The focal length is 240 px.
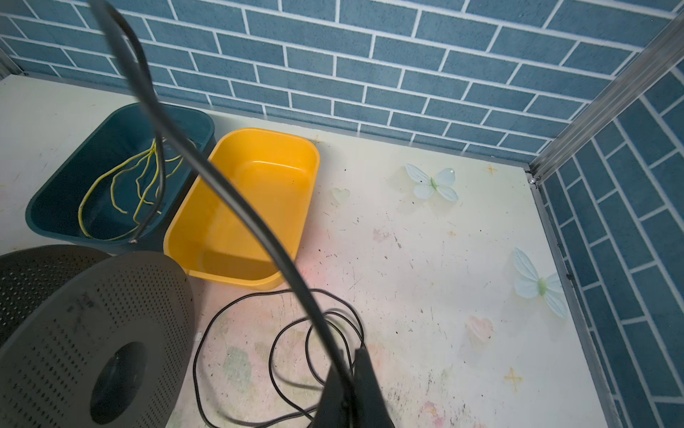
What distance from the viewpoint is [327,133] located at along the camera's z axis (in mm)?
516

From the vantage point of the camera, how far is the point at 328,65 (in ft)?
1.465

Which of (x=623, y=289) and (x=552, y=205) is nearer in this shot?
(x=623, y=289)

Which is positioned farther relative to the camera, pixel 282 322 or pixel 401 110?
pixel 401 110

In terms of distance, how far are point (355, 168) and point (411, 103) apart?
167mm

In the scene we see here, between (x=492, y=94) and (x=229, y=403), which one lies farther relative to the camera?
(x=492, y=94)

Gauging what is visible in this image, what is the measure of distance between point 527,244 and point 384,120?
0.357 meters

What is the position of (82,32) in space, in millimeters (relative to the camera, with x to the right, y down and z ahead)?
(-504, -340, 459)

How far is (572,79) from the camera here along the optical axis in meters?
0.413

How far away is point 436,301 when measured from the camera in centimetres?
36.5

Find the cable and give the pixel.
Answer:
(237,200)

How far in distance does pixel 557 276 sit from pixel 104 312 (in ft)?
1.908

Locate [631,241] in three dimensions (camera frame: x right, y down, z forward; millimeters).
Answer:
(441, 24, 374)

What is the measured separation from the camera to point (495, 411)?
305mm

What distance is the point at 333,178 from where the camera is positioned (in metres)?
0.458

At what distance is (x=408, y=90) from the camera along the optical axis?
1.526 feet

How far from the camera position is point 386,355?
1.057 ft

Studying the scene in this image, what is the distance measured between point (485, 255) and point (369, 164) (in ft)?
0.860
